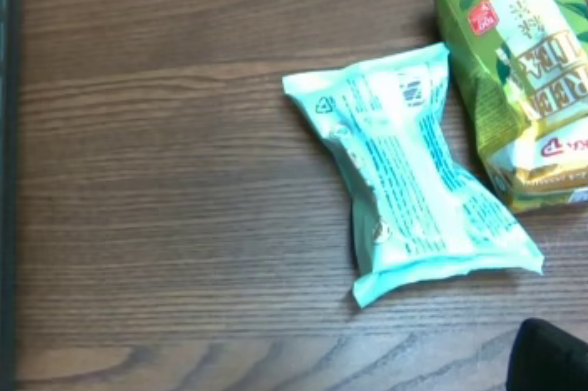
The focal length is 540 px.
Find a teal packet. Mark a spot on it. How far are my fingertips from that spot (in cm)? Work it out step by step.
Where the fingertips would meet: at (208, 349), depth ≈ 9.5 cm
Teal packet: at (436, 231), depth ≈ 23.7 cm
Ahead = object depth − fingertip depth = 23.7 − 9.5 = 14.2 cm
Right of the fingertips ≈ 9.9 cm
Down from the fingertips ≈ -0.1 cm
Total distance = √(ahead² + right² + down²) = √(14.2² + 9.9² + (-0.1)²) = 17.3 cm
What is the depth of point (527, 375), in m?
0.081
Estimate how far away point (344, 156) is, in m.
0.268
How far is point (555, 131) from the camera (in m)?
0.231
